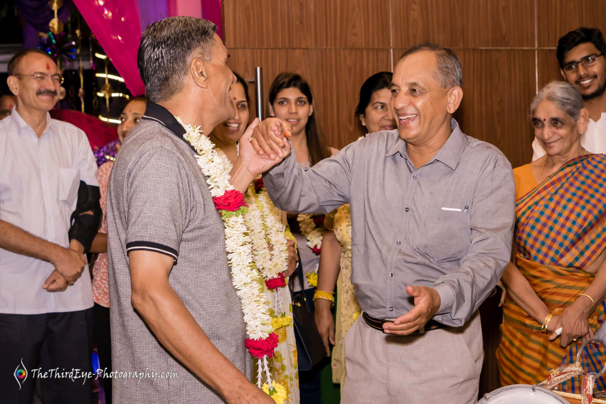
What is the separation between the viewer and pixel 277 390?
199 cm

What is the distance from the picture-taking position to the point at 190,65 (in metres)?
1.65

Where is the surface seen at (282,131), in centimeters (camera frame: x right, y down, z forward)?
(-7, -23, 181)

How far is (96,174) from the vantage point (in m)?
3.23

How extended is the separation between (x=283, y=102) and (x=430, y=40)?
4.75 ft

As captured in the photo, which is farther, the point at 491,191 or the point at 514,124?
the point at 514,124

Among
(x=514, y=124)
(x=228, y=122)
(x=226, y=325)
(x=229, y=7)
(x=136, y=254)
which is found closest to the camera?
(x=136, y=254)

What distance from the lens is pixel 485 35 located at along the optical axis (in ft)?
13.9

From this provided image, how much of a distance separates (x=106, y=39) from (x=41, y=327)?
1.79 meters

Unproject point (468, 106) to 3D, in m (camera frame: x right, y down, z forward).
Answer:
(1.27, -0.73, 4.19)

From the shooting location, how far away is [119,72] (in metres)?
3.61

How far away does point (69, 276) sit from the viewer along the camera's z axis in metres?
2.91

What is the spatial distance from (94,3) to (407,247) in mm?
2642

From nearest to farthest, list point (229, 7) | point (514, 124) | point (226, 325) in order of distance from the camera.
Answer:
point (226, 325)
point (229, 7)
point (514, 124)

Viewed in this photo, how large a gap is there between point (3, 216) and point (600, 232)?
3.03m

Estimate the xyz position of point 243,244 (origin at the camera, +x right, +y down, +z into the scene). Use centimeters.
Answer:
(-19, 14, 174)

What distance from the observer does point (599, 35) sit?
3412mm

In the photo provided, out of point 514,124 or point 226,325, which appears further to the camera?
point 514,124

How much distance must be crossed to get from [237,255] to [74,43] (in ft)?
11.5

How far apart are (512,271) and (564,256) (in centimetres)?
25

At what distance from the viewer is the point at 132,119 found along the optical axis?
136 inches

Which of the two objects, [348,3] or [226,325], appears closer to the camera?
[226,325]

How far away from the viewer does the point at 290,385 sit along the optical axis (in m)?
2.65
